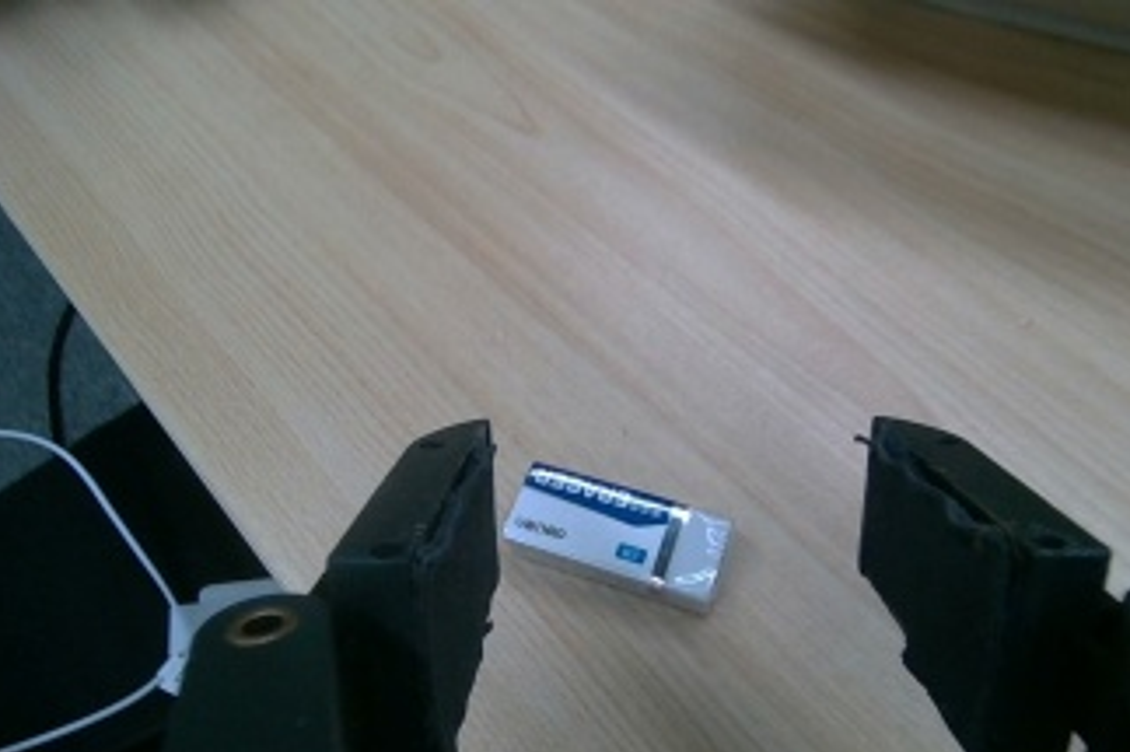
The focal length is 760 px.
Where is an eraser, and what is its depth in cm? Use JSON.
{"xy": [596, 529], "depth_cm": 15.2}
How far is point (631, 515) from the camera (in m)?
0.152
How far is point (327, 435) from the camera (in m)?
0.175
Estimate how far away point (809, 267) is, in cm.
18.6
